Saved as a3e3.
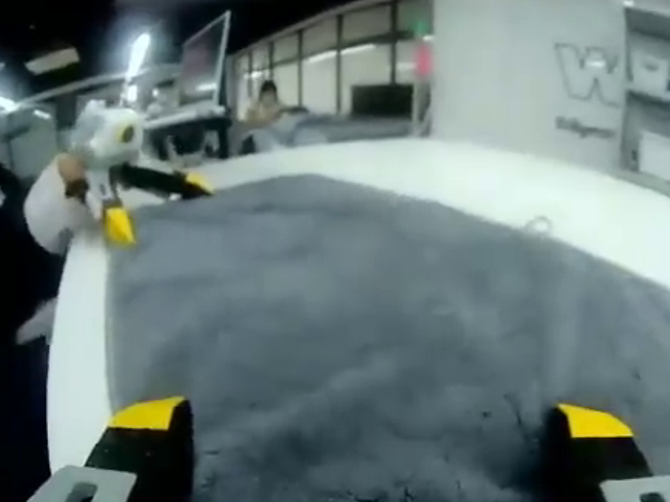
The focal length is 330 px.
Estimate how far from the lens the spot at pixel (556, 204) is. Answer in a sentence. The depth of the spot at pixel (556, 204) is 0.40 metres.
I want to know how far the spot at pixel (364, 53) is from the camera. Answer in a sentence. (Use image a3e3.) The range from the camera to the spot at pixel (364, 53) is 3.87 metres.
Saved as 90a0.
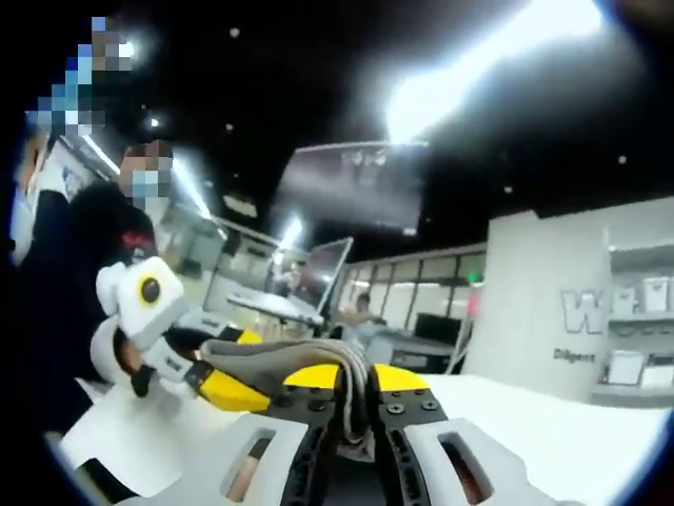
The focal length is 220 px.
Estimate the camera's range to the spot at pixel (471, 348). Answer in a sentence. From the lens, the spot at pixel (471, 348) is about 2.37 metres away.
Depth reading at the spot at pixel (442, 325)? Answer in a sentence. The distance from the camera to the spot at pixel (442, 325) is 3.31 metres.
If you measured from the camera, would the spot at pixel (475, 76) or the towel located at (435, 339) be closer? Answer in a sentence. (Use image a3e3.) Looking at the spot at pixel (475, 76) and the towel located at (435, 339), what sits nearer the lens is the towel located at (435, 339).
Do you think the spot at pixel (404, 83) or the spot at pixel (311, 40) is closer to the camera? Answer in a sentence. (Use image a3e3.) Of the spot at pixel (404, 83) and the spot at pixel (311, 40), the one in front from the camera's view is the spot at pixel (404, 83).
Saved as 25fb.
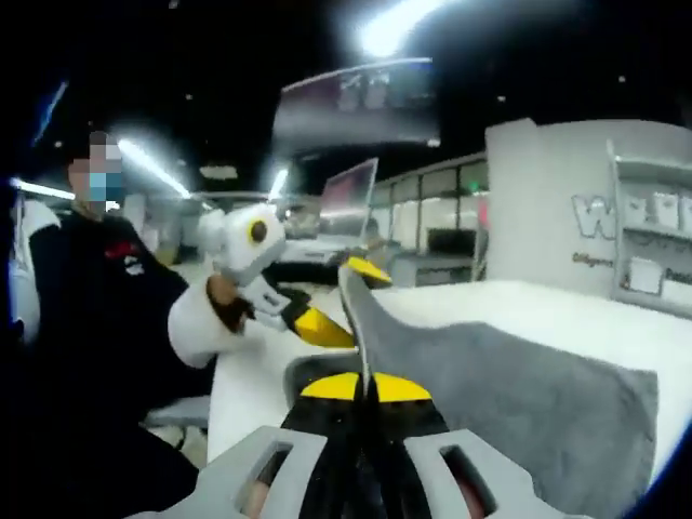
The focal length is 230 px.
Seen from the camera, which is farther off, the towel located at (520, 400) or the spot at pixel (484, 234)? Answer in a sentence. Of the towel located at (520, 400) and the spot at pixel (484, 234), the more remote from the camera is the spot at pixel (484, 234).
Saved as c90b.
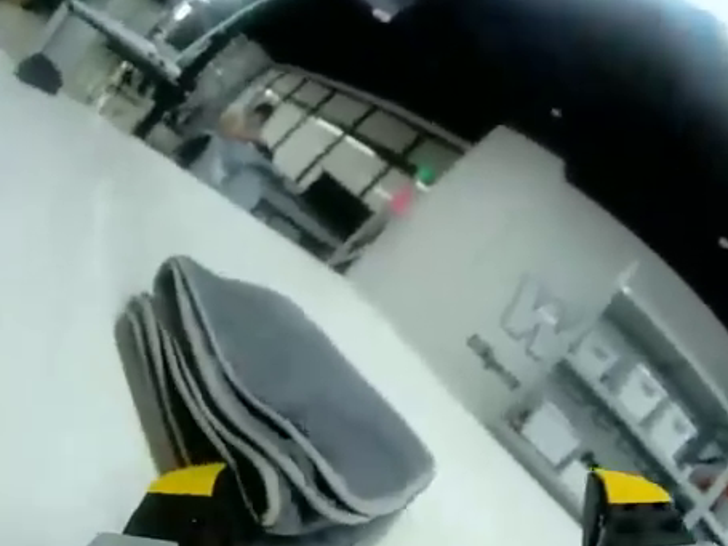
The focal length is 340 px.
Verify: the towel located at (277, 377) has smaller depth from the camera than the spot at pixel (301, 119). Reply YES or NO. YES
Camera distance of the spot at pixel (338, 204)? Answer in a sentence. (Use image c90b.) The camera depth at the spot at pixel (338, 204) is 3.72 metres.
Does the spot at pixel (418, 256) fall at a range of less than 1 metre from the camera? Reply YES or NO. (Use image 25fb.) NO
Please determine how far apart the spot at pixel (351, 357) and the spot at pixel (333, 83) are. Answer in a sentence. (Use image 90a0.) distance from the spot at pixel (351, 357) to the spot at pixel (333, 83) is roughly 2.10 metres
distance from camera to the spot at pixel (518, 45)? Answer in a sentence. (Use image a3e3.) The distance between the lens and the spot at pixel (518, 45) is 1.99 metres.
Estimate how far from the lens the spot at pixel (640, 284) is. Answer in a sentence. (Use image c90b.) The range from the camera to the spot at pixel (640, 284) is 2.06 metres.
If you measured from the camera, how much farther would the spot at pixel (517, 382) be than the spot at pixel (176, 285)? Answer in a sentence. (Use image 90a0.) Relative to the camera, the spot at pixel (517, 382) is deeper than the spot at pixel (176, 285) by 1.55 metres.
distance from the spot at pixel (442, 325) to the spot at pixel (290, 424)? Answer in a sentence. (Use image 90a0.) The actual distance between the spot at pixel (442, 325) and the spot at pixel (290, 424) is close to 3.71 metres.
